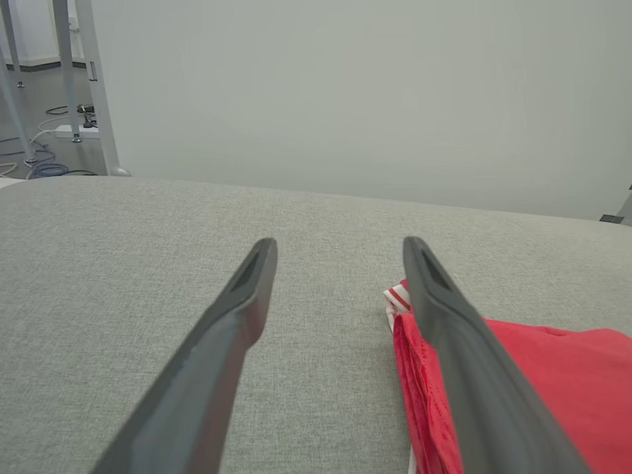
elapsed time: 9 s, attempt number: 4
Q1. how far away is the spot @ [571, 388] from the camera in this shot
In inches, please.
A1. 8.1 in

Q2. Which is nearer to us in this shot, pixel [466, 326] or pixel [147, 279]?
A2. pixel [466, 326]

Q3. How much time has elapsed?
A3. 9 seconds

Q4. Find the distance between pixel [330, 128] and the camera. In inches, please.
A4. 25.5 in

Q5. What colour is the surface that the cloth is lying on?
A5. The surface is grey.

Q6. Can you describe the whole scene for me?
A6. Two grey gripper fingers reach over a fabric-like tabletop, with a folded piece of cloth on the right. Behind the surface is a plain, pale panel. At the upper left, some metal legs and loose cables can be seen on the floor.

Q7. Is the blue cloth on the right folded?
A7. The cloth on the right does look folded, but it is red with some white, not blue.

